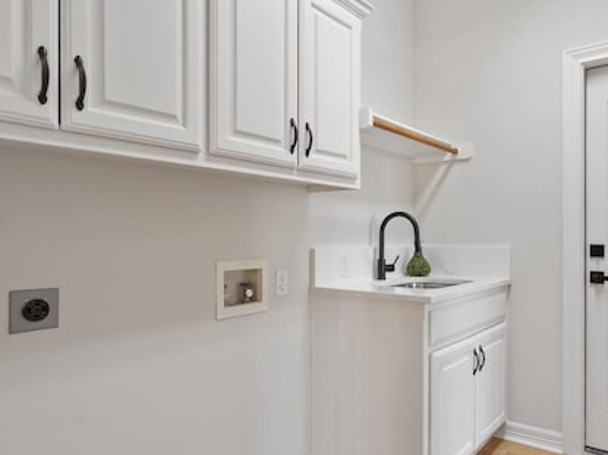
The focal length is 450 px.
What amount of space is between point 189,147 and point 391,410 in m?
1.26

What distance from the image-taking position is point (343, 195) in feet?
7.52

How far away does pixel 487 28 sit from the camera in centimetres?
251

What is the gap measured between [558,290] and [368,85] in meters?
1.51

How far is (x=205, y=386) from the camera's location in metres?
1.70

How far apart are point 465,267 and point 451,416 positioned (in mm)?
977

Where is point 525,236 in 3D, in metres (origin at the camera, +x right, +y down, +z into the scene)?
(1.22, 0.05, 2.31)

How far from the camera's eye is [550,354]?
221 cm

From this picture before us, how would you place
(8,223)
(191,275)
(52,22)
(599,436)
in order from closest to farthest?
(52,22)
(8,223)
(191,275)
(599,436)

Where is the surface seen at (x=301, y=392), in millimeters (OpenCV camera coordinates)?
(-6, 759, 2043)

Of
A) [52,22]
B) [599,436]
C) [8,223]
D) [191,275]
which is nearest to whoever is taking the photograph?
[52,22]

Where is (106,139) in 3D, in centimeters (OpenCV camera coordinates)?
(-47, -21, 117)

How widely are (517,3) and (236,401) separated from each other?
2493mm

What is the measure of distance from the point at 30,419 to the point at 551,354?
224 centimetres

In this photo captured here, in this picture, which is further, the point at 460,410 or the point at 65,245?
the point at 460,410

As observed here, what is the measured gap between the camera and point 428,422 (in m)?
1.68

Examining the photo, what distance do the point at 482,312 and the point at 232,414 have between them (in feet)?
4.08

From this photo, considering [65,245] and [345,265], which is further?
[345,265]

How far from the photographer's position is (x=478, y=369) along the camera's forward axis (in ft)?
6.58

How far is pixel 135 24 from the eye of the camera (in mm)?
1222

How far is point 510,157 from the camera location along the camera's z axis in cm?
239

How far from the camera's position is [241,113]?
1.45 m

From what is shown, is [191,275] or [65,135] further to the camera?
[191,275]
